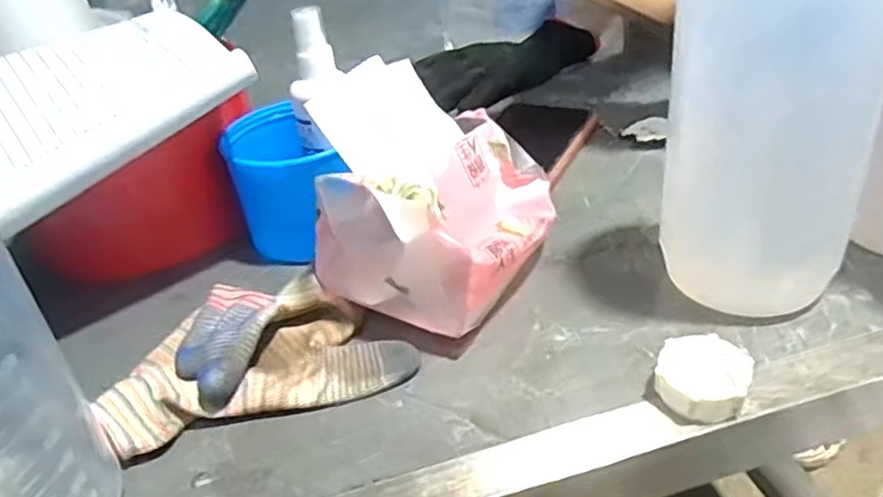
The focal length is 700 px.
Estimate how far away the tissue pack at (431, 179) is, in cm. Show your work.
Endpoints: (407, 59), (407, 323)
Physical size ≈ 14.2 cm
Apparent size = 323 − 59 = 264 px
Distance from the camera = focal length × physical size / apparent size = 700 × 14.2 / 264 = 37.7 cm
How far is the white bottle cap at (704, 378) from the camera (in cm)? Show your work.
Endpoints: (653, 375), (753, 375)
Physical size ≈ 4.4 cm
Apparent size = 753 − 653 = 100 px
Distance from the camera = focal length × physical size / apparent size = 700 × 4.4 / 100 = 30.8 cm
